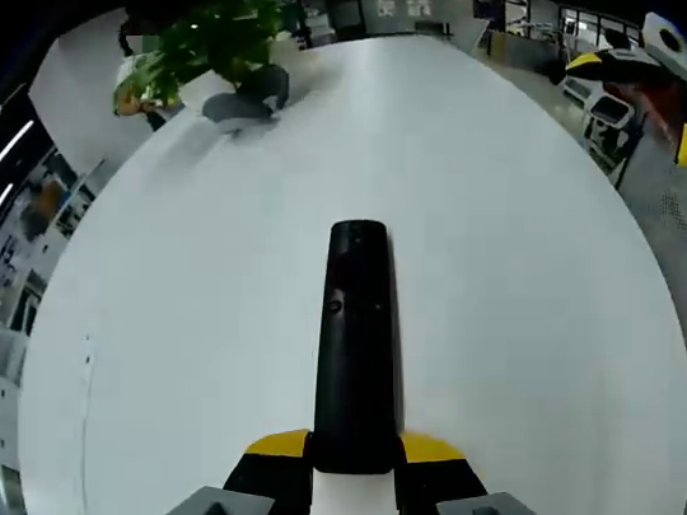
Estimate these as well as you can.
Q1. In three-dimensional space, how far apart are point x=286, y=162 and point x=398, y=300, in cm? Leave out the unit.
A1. 21.0

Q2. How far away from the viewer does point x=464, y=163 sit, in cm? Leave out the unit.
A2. 23.1

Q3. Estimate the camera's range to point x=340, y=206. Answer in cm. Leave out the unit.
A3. 22.2

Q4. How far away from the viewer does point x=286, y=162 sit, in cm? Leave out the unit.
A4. 28.8

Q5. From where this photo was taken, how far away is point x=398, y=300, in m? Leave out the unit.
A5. 0.161

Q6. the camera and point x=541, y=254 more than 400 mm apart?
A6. no

